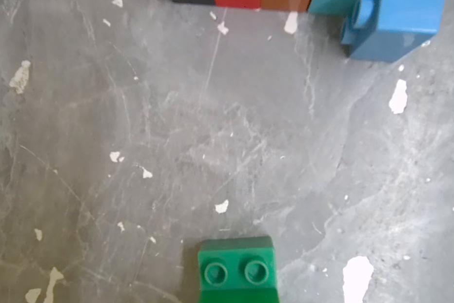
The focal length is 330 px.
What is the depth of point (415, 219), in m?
0.140
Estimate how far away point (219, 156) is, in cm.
14.9
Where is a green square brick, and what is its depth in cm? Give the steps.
Pixel: (236, 261)
Edge pixels: (199, 267), (275, 262)
Span in pixels = sqrt((275 - 199)^2 + (267 - 262)^2) = 76 px
Real span: about 3.1 cm
Distance = focal length * real span / span in pixels = 330 * 3.1 / 76 = 13.5 cm
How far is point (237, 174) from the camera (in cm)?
14.8
